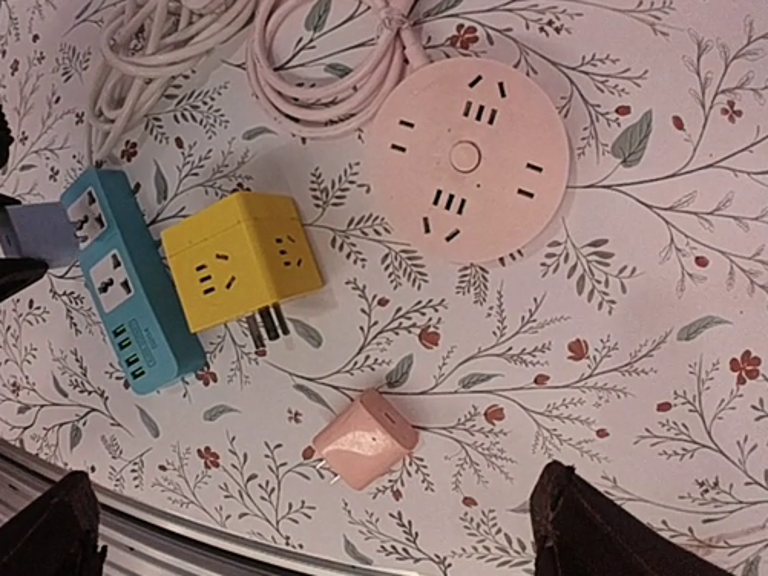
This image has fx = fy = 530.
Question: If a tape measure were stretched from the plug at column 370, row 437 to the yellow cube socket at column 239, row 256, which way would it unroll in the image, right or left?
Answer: left

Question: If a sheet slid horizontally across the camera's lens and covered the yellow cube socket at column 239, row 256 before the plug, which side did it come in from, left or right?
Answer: left

